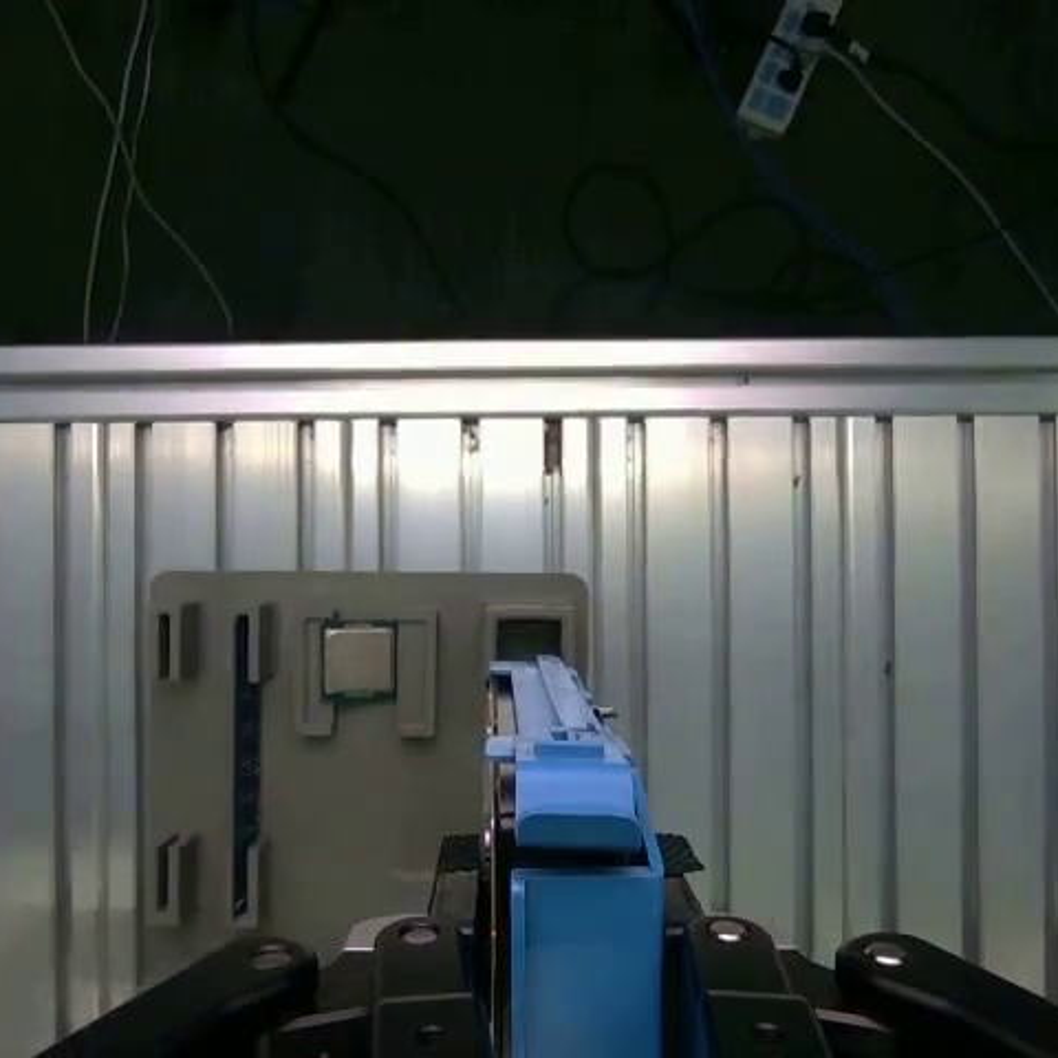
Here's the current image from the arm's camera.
[request] Would 'it's to the right of the chip located at column 353, row 655' be a correct hint for locating the disk in this photo?
[reply] yes
[request] Going left to right through the image, is the chip located at column 353, row 655 the first of the chip located at column 353, row 655 and the disk you would count?
[reply] yes
